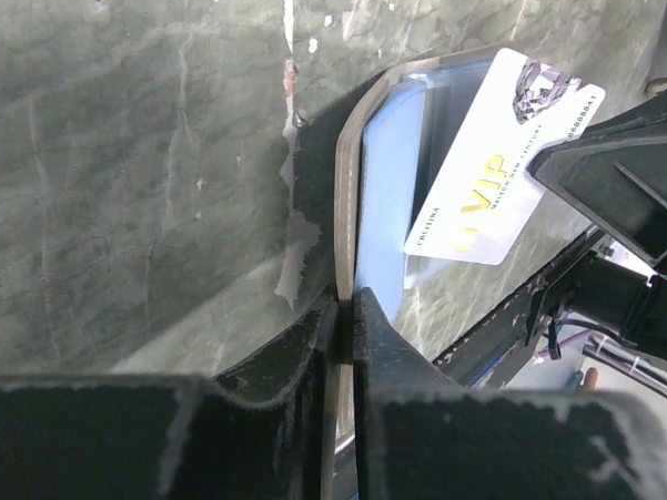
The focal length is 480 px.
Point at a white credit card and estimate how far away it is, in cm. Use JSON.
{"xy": [534, 105], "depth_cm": 17.9}
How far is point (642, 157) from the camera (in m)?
0.198
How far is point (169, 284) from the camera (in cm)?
13.5
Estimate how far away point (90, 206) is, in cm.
11.1
